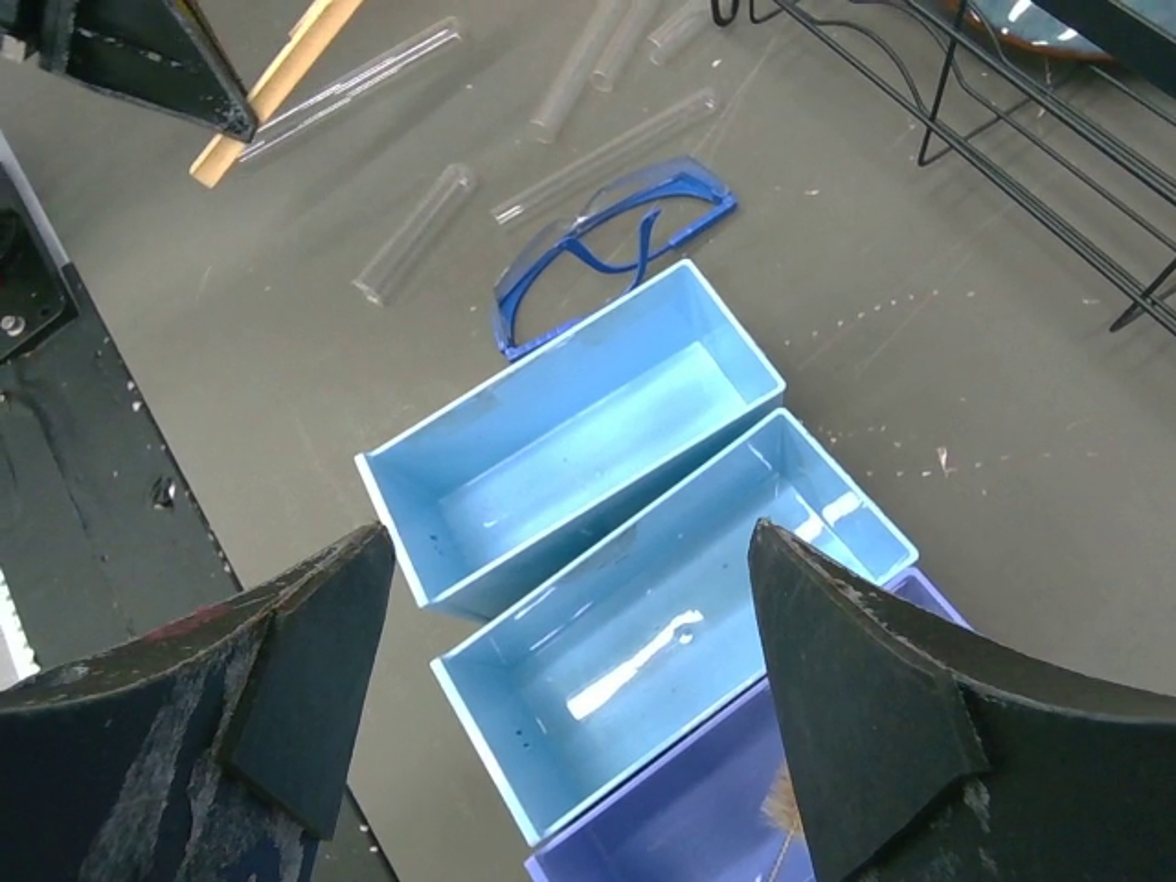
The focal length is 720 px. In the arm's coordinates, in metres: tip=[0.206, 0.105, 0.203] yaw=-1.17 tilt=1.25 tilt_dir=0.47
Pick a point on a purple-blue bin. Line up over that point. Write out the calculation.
Purple-blue bin: at (684, 822)
Where the gripper would land: (657, 644)
Offset right in the image: about 0.009 m
Offset up in the image: about -0.072 m
Image right, in the arm's axes = (cos(yaw), sin(yaw)) = (cos(-1.17), sin(-1.17)) = (0.390, -0.921)
Image up, in the arm's axes = (-sin(yaw), cos(yaw)) = (0.921, 0.390)
Move = offset right * image right + offset up * image up = 0.009 * (0.390, -0.921) + (-0.072) * (0.921, 0.390) = (-0.063, -0.036) m
Target = tip + move = (0.206, 0.105) + (-0.063, -0.036) = (0.143, 0.069) m
Distance to move = sqrt((-0.063)^2 + (-0.036)^2) = 0.073 m
Lined up before moving (within 0.02 m)? 0.073 >= 0.02, so no
